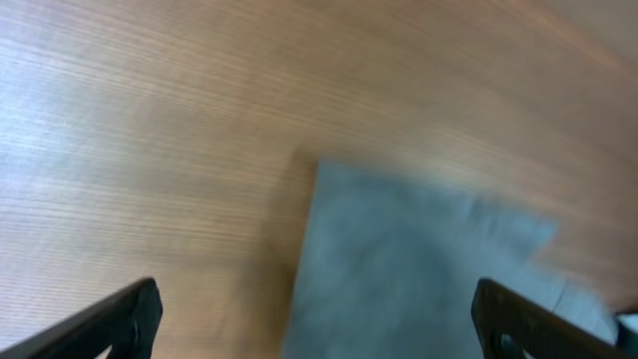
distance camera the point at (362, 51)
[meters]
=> Approx. 0.239 meters.
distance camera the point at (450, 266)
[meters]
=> Approx. 0.281 meters.
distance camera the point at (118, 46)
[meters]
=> Approx. 0.185 meters.
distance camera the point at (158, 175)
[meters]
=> Approx. 0.196 meters.
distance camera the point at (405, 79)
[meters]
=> Approx. 0.253 meters.
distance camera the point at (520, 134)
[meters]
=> Approx. 0.301 meters.
